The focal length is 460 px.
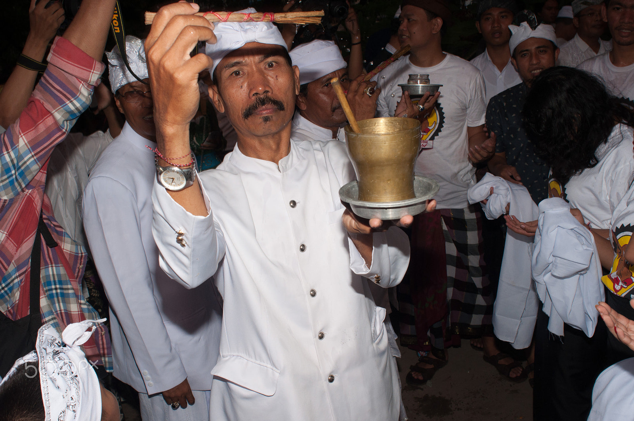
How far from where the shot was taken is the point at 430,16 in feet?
14.4

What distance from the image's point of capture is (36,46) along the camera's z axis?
246 centimetres

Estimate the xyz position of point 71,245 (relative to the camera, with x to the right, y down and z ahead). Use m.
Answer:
(-1.39, 0.20, 2.62)

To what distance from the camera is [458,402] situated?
3863mm

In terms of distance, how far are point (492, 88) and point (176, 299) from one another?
3.85 meters

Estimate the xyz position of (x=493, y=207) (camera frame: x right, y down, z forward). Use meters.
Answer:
(1.35, -0.02, 3.52)

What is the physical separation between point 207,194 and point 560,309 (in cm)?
221

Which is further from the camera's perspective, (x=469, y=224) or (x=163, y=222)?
(x=469, y=224)

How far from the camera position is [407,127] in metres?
1.48

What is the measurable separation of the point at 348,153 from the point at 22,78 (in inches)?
81.0

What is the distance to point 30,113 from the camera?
82.0 inches

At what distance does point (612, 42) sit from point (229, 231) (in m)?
4.81

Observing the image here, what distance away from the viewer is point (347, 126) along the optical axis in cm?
149

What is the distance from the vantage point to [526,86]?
3.99 metres

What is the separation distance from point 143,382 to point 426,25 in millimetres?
3794

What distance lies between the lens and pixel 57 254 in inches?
98.0

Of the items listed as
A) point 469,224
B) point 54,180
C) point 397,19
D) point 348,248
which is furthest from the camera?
point 397,19

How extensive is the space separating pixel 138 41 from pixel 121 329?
5.59 feet

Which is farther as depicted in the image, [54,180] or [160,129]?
[54,180]

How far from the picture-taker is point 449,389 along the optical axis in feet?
13.2

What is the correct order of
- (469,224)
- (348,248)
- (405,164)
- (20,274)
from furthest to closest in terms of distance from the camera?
(469,224) > (20,274) > (348,248) > (405,164)

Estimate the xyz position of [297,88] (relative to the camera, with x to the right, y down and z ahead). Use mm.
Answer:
(-97, -606, 2291)

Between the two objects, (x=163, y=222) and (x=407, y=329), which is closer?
(x=163, y=222)
